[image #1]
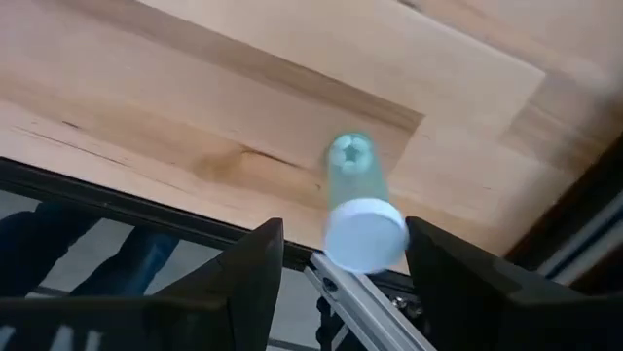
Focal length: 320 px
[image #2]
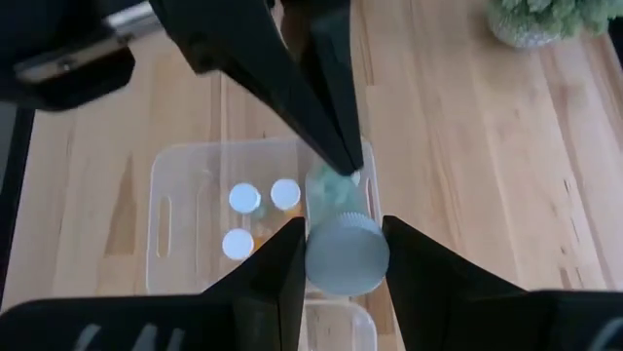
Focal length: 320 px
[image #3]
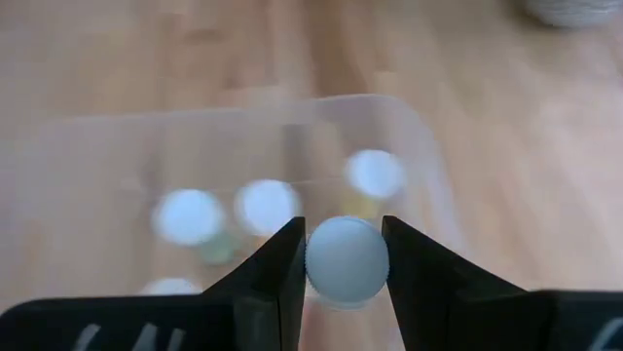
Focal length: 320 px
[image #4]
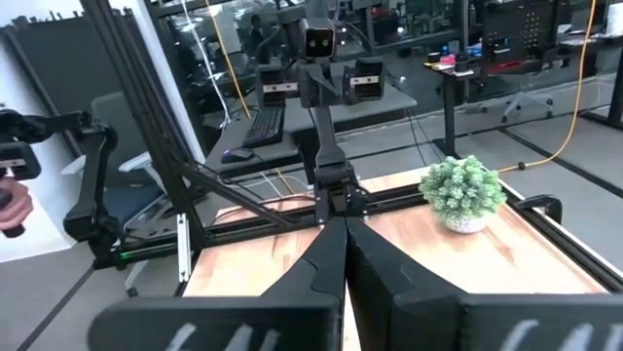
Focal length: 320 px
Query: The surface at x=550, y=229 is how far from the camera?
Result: 57.9 cm.
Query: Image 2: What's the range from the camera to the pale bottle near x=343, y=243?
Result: 9.1 cm.
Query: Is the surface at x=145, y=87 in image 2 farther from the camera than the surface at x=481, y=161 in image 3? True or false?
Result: True.
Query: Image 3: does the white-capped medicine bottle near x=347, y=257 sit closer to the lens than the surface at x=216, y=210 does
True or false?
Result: True.
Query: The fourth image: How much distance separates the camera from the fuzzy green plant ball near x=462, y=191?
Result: 57.6 cm.
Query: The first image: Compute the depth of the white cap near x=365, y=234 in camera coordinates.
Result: 9.6 cm.
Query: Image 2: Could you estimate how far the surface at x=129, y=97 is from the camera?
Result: 37.7 cm.
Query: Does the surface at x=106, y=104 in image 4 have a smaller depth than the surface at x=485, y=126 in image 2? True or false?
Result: False.
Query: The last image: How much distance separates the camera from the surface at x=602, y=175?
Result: 205.6 cm.
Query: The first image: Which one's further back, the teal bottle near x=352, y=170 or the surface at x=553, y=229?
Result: The surface at x=553, y=229.
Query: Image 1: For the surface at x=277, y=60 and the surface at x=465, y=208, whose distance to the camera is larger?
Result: The surface at x=465, y=208.
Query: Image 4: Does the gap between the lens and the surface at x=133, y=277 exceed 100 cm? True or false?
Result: True.
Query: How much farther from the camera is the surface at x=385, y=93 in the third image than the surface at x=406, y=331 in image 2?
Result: 18.2 cm.
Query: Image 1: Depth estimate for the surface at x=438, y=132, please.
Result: 14.8 cm.
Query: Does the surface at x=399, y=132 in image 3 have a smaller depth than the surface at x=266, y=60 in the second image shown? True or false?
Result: False.
